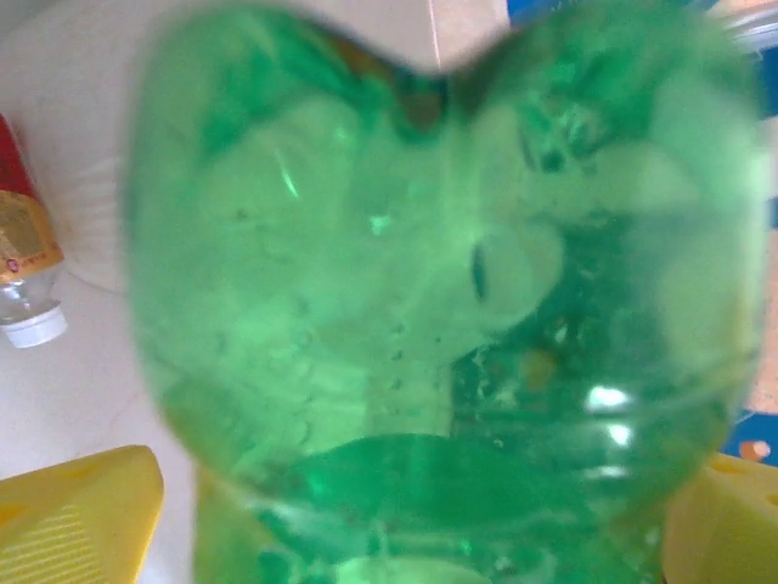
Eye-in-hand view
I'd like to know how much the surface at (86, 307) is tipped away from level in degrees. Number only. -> 0
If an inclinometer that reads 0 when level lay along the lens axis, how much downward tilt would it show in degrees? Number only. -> 23
